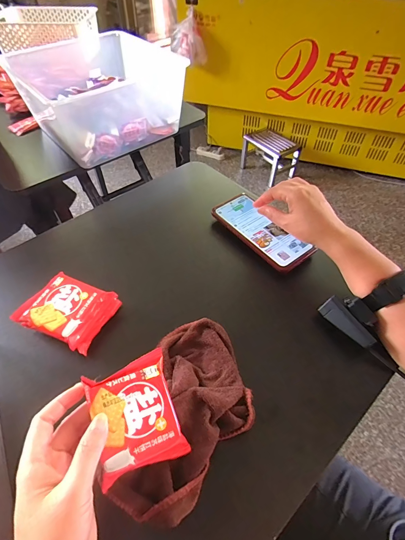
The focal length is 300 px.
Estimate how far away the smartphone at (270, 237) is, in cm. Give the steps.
Edge pixels: (224, 203), (301, 263)
True span across the line of sight ≈ 15.7 cm
Span in pixels = √((301 − 224)² + (263 − 203)²) = 98 px
Depth = focal length × true span / span in pixels = 300 × 15.7 / 98 = 48.1 cm
